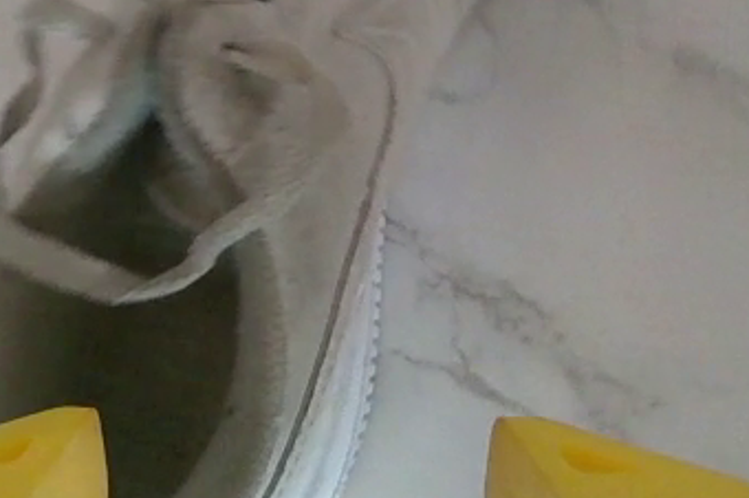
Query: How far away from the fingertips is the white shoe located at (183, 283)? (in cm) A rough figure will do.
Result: 6
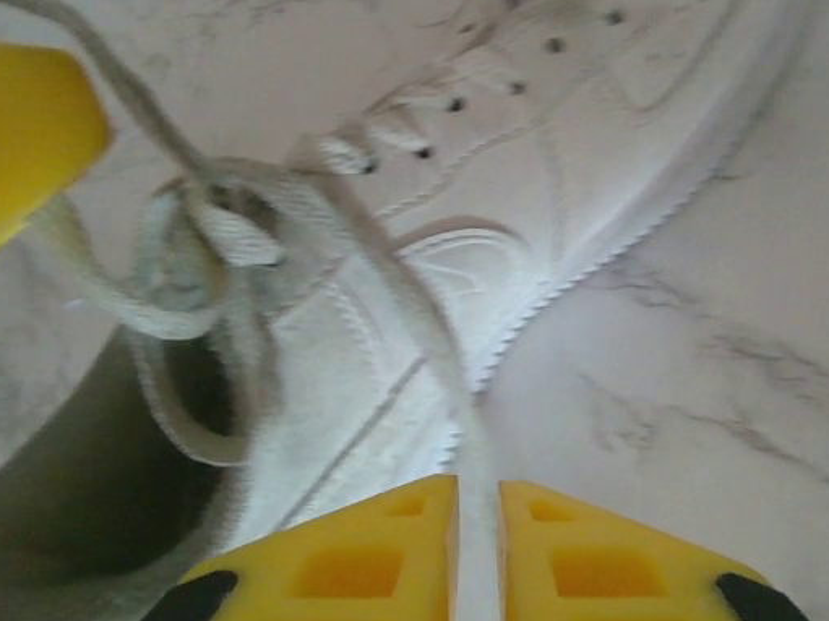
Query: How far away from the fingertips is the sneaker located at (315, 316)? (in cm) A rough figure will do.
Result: 6
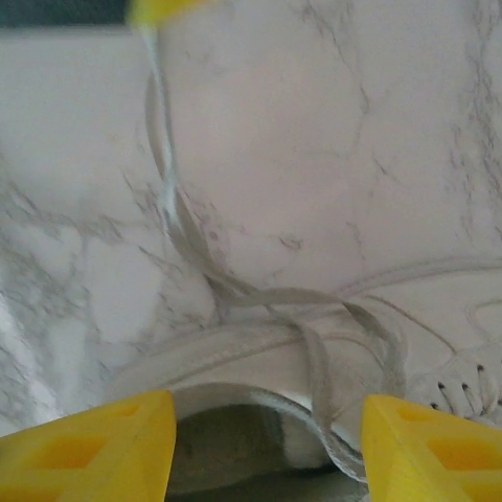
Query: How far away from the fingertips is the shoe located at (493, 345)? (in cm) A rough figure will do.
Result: 13
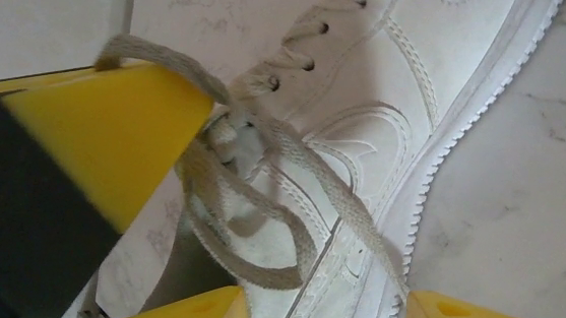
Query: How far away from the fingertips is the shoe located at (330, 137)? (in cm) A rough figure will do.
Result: 5
